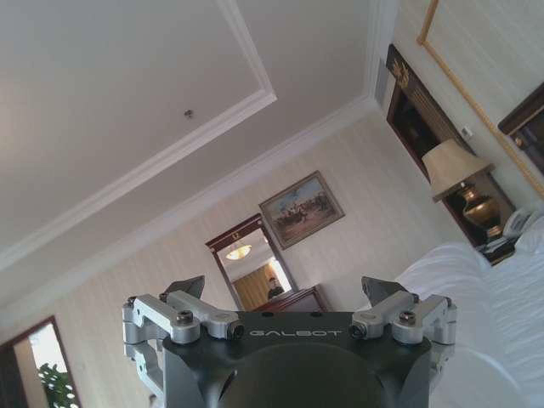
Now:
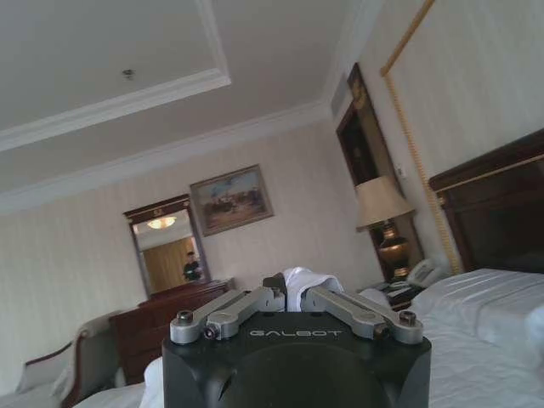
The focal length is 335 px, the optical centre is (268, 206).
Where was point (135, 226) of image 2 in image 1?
[218, 253]
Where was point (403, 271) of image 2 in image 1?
[496, 230]
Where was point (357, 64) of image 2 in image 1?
[392, 44]
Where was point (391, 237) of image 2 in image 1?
[473, 198]
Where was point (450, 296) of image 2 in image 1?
out of view
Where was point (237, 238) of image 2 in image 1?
[315, 244]
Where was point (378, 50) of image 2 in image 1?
[410, 23]
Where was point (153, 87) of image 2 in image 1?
[211, 121]
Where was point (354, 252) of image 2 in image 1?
[438, 232]
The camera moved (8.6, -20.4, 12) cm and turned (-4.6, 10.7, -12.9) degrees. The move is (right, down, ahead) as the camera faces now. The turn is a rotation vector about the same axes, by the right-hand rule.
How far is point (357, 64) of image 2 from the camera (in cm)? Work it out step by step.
In image 1: (392, 44)
Lens distortion: small
With the camera's turn undone = (392, 44) rotated by (4.6, -10.7, 12.9) degrees = (363, 45)
Shift in y = 45 − 64 = -19 px
Pixels from centre = 45 − 206 = -161 px
Depth = (focal length × move down − pixels from centre × move ahead) / shift = (335 × (-20.4) − (-161) × 12) / (-19) = (-6834 − (-1932)) / (-19) = -4902 / (-19) = 258.0 cm
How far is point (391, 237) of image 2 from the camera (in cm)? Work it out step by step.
In image 1: (473, 198)
Lens distortion: small
With the camera's turn undone = (473, 198) rotated by (4.6, -10.7, 12.9) degrees = (395, 208)
Shift in y = 208 − 237 = -29 px
Pixels from centre = 208 − 206 = 2 px
Depth = (focal length × move down − pixels from centre × move ahead) / shift = (335 × (-20.4) − 2 × 12) / (-29) = (-6834 − 24) / (-29) = -6858 / (-29) = 236.5 cm
